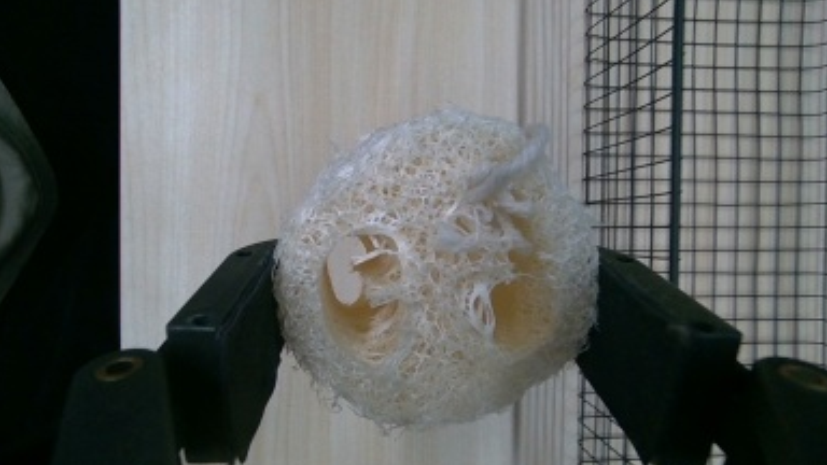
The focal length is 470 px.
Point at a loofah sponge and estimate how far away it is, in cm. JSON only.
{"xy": [436, 274], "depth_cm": 8.0}
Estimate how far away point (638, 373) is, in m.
0.075
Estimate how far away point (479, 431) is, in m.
0.255
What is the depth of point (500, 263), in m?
0.082
